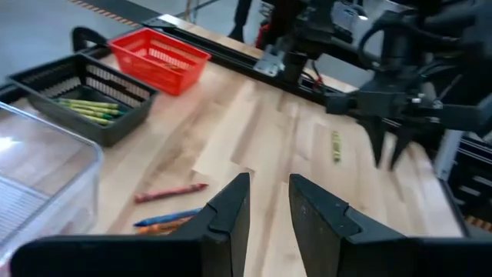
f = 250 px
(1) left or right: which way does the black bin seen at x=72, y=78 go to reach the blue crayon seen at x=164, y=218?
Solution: right
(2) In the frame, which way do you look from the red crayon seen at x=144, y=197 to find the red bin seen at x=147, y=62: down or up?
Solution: up
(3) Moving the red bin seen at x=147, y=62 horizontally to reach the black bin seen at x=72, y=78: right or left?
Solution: left
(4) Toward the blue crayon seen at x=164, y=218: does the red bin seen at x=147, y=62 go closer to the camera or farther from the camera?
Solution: closer
